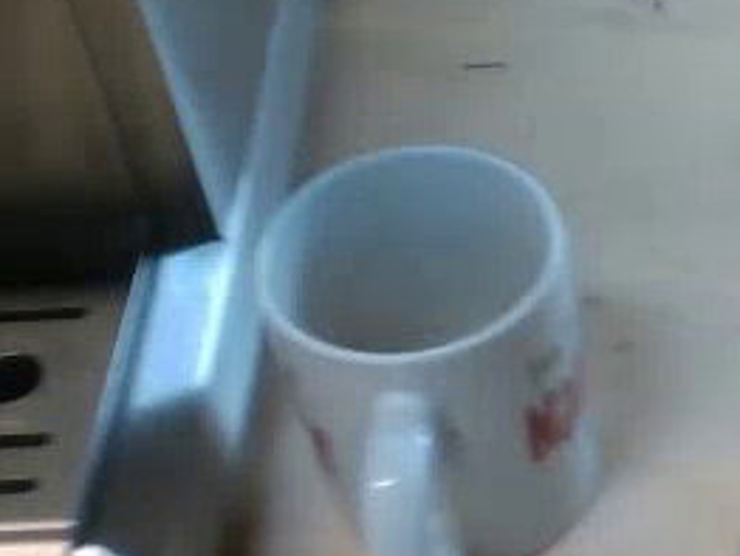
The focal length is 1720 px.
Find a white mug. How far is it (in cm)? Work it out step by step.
Location: (416, 272)
Edges: (310, 434), (579, 340)
Apparent size = √((579 − 310)² + (434 − 340)²) = 285 px
Real size ≈ 7.7 cm
Depth = focal length × real size ÷ apparent size = 1720 × 7.7 ÷ 285 = 46.5 cm
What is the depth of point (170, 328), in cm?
49.7
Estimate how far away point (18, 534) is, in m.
0.447
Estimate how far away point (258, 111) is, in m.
0.566
